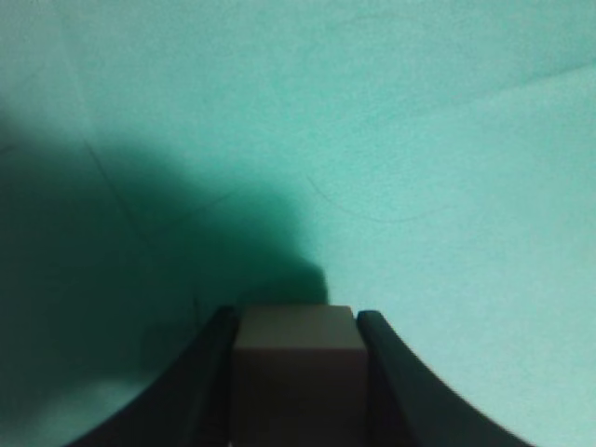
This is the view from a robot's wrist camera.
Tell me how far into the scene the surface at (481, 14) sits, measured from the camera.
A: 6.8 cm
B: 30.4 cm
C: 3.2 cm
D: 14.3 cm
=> D
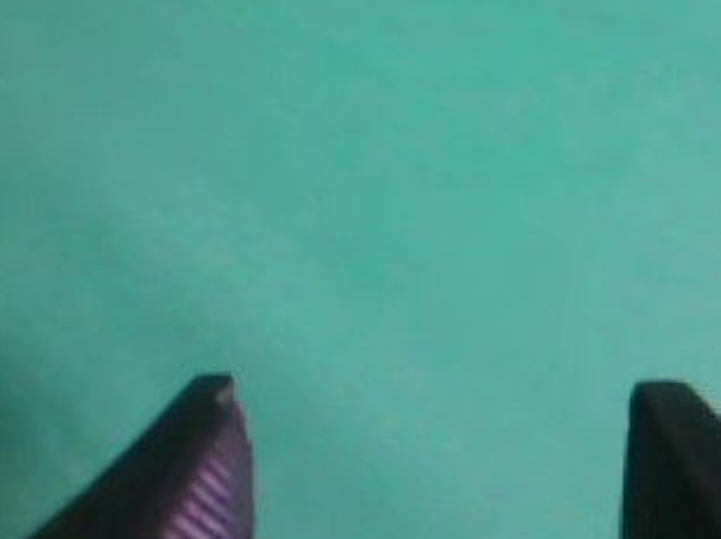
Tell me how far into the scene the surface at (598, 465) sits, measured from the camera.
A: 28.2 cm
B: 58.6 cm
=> A
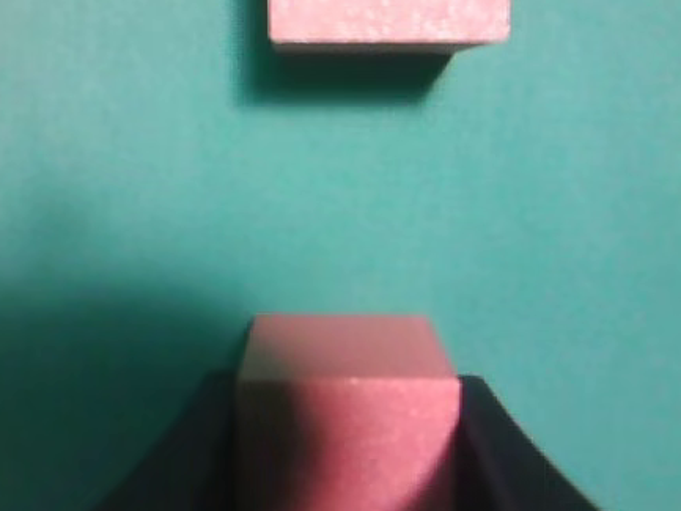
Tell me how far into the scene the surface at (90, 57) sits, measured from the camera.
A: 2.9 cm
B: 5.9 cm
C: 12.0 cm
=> C
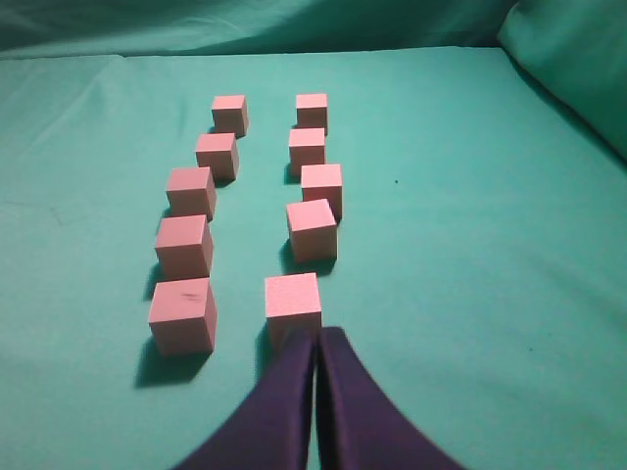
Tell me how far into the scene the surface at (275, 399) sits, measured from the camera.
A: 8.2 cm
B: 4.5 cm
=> A
